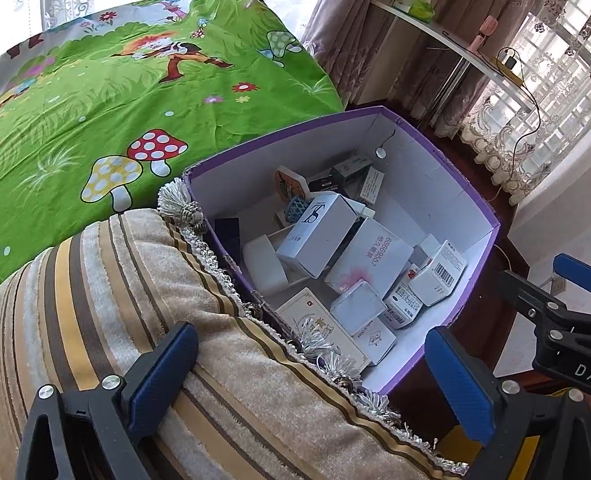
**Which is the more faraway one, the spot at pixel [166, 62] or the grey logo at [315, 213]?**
The spot at pixel [166, 62].

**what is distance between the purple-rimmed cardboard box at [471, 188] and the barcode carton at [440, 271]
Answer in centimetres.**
14.0 cm.

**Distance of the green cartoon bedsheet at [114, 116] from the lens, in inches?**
9.8 in.

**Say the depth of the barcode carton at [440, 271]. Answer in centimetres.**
27.0 cm.

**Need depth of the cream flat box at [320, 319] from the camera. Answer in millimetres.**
246 mm.

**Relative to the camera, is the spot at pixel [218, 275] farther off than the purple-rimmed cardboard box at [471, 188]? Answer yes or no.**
No.

